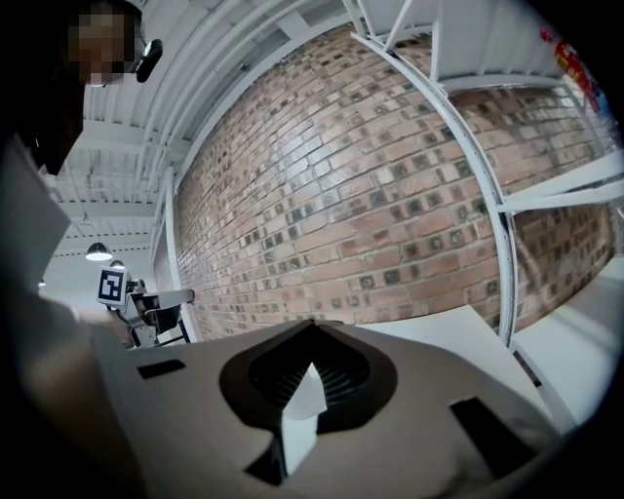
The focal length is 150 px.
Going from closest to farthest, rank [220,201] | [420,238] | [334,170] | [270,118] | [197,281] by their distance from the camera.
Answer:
[420,238] < [334,170] < [270,118] < [220,201] < [197,281]

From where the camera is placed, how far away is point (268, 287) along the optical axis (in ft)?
2.232

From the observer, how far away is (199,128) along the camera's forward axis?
126.9cm

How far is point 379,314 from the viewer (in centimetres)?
44.1

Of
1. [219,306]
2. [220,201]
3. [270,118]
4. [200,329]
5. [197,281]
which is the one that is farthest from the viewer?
[200,329]

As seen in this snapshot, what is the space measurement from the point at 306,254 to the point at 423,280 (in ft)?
1.336

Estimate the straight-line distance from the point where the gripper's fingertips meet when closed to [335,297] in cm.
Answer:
43.9

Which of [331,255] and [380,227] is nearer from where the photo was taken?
[380,227]

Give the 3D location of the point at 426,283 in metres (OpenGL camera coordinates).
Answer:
(0.339, -0.109, -0.369)

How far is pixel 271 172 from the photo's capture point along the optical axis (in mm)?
629

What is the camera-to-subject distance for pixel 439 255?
0.349 m

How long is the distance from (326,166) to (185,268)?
183.2cm

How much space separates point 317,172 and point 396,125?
324mm

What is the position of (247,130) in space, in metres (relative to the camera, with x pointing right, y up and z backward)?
(-0.399, 0.711, -0.715)

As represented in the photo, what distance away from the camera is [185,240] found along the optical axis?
1305mm

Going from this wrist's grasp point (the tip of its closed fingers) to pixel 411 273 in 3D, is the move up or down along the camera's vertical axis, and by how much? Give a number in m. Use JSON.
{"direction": "down", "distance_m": 0.027}

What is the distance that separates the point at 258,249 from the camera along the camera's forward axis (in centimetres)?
69.6

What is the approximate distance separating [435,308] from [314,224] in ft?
1.619

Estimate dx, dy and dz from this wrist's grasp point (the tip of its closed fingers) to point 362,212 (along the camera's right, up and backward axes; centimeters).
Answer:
(16.5, 16.2, -34.6)

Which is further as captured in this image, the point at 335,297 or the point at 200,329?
the point at 200,329

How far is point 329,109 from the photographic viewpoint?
0.469m

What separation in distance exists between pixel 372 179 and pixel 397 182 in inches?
3.01

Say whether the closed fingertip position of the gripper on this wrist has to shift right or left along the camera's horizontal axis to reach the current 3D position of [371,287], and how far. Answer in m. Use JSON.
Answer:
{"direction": "right", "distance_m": 0.199}

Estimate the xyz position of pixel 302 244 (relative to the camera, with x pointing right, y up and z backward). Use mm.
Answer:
(-39, 10, -570)

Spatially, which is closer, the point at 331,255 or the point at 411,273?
the point at 411,273

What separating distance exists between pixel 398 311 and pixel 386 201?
35.0 cm

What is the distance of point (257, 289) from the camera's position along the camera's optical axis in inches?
28.42
